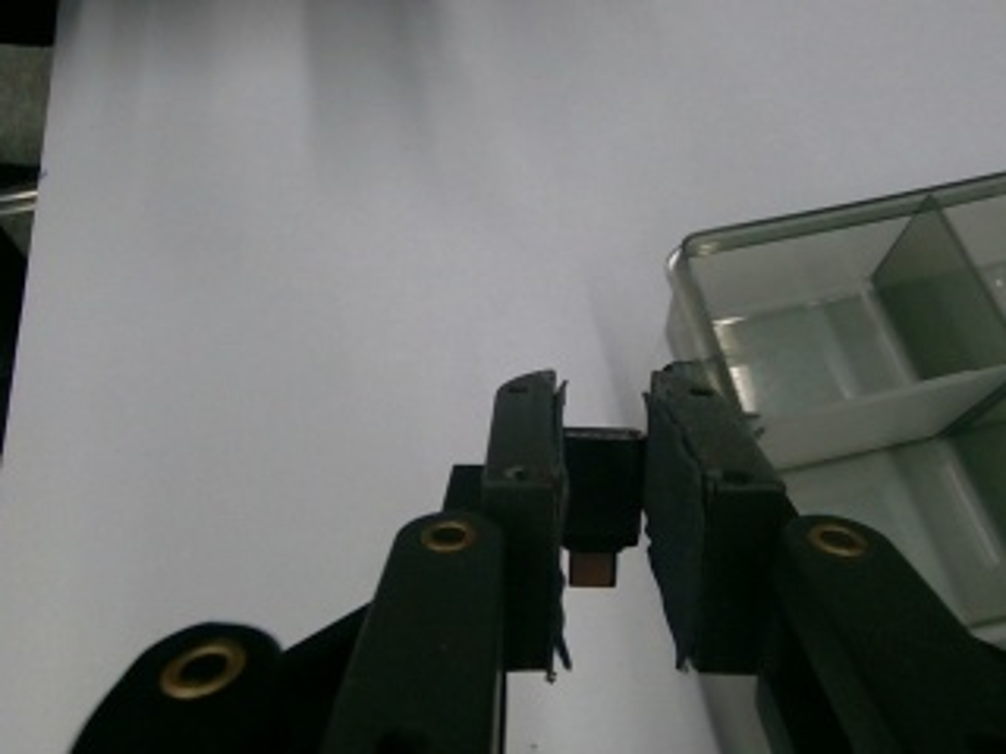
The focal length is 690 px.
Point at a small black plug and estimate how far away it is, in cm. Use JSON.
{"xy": [602, 519], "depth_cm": 9.2}
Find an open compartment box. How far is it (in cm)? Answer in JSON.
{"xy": [969, 394], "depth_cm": 15.2}
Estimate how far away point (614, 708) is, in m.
0.157
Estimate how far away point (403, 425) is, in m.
0.191
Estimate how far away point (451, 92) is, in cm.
24.9
